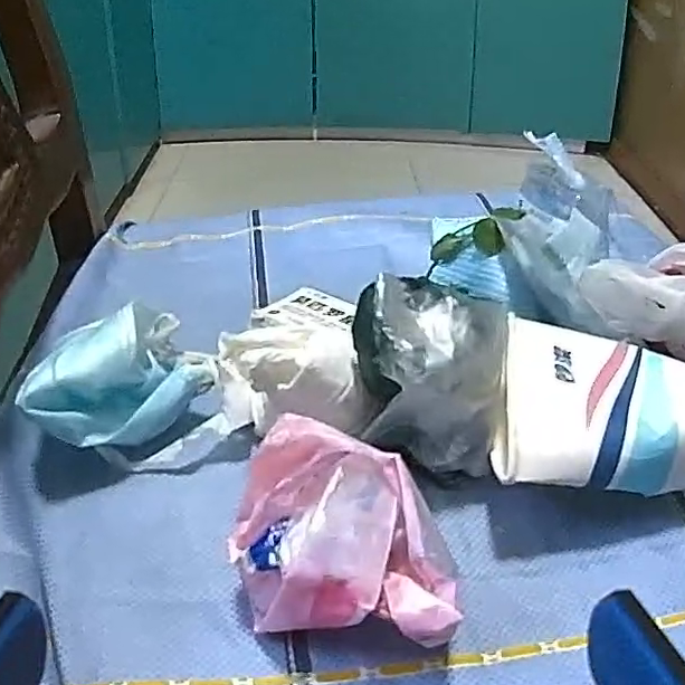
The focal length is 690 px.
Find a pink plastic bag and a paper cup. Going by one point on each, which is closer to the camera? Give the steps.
Pink plastic bag: pixel (336, 544), depth ≈ 19.3 cm
Paper cup: pixel (610, 416), depth ≈ 23.5 cm
Compare the depths: 19.3 < 23.5
Answer: pink plastic bag
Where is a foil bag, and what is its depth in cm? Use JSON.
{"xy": [431, 360], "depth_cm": 23.7}
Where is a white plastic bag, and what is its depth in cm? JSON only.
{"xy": [666, 304], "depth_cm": 26.8}
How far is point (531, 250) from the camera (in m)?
0.299
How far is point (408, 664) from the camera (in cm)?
21.6
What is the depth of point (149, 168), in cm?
167.8
